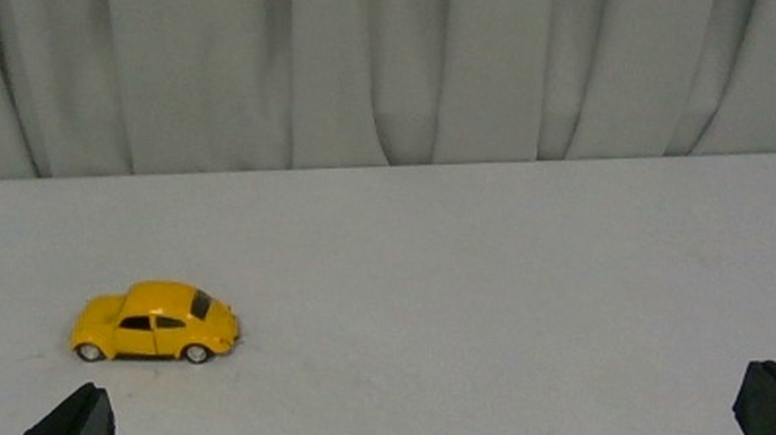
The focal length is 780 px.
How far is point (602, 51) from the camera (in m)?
0.610
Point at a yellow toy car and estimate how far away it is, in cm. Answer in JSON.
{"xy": [165, 318], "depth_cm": 46.5}
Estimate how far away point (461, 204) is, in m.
0.687
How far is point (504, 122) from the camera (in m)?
0.639
